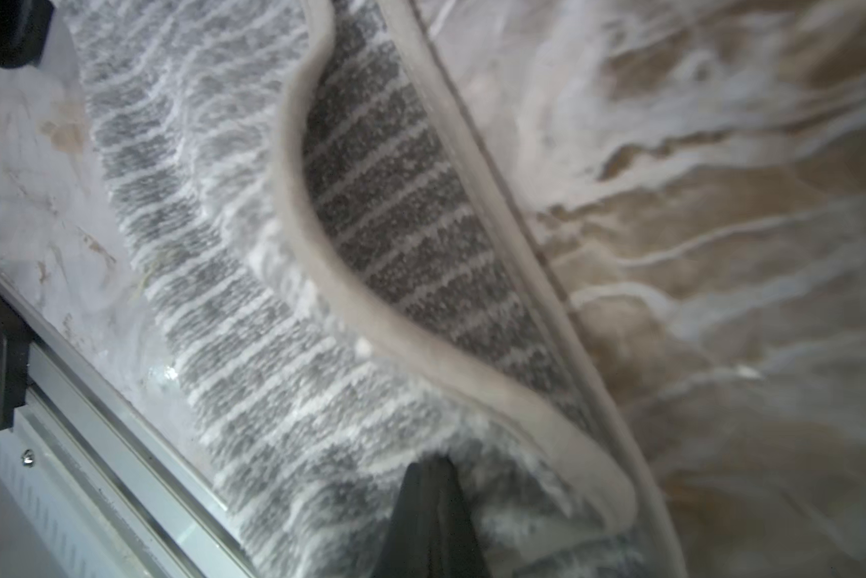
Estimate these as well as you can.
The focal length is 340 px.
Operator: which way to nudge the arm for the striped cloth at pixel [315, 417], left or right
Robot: Left.
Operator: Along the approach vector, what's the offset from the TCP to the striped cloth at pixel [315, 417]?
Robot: Roughly 0.4 in.
